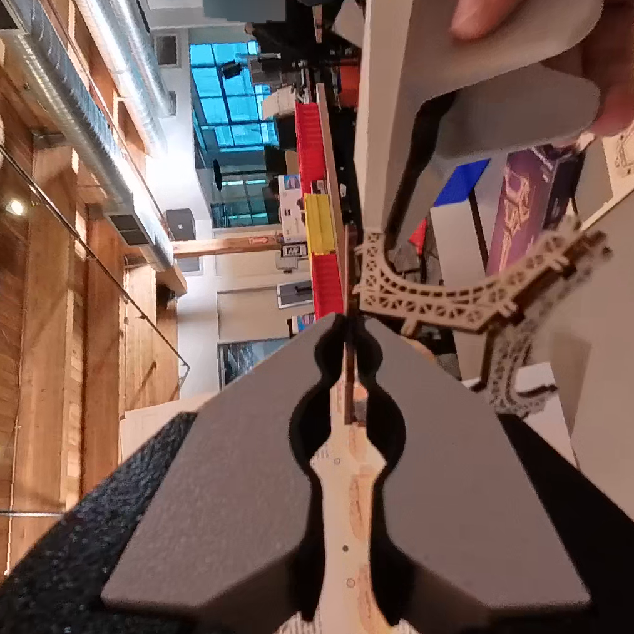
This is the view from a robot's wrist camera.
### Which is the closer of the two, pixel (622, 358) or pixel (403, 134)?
pixel (403, 134)

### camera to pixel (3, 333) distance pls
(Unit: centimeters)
442.6

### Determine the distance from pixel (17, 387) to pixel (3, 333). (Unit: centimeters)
46.5

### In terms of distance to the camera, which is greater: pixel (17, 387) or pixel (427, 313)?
pixel (17, 387)

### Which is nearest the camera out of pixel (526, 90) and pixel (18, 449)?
pixel (526, 90)

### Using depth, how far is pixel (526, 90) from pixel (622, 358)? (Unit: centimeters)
23.3

